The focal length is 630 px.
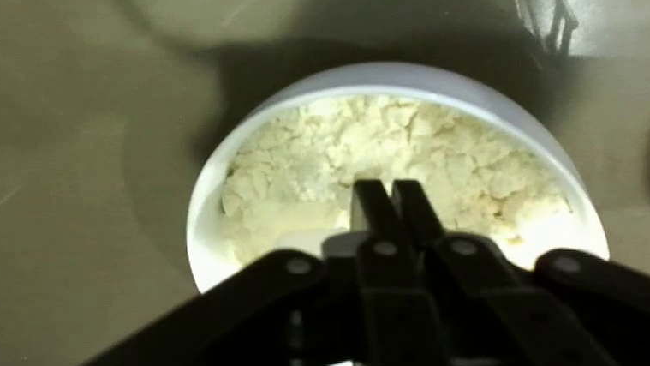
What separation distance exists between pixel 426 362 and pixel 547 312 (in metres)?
0.025

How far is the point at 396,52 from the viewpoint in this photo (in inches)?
10.79

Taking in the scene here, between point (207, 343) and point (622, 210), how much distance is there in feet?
0.808

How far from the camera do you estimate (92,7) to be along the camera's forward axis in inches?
11.42

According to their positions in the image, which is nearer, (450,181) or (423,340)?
(423,340)

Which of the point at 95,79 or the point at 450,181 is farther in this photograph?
the point at 95,79

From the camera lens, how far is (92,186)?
1.143ft

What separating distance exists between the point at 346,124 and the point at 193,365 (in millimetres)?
153

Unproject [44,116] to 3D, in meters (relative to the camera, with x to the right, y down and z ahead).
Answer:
(-0.152, -0.036, 0.329)

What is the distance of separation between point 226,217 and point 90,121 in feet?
0.371

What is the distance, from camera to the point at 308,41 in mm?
279

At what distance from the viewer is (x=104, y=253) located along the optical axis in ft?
1.228

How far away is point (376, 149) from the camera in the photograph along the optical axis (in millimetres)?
235

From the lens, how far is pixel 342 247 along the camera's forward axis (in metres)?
0.144

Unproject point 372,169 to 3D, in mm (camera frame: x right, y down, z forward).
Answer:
(17, -5, 235)

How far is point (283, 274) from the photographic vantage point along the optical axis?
117mm

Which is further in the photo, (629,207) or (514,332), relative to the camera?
(629,207)
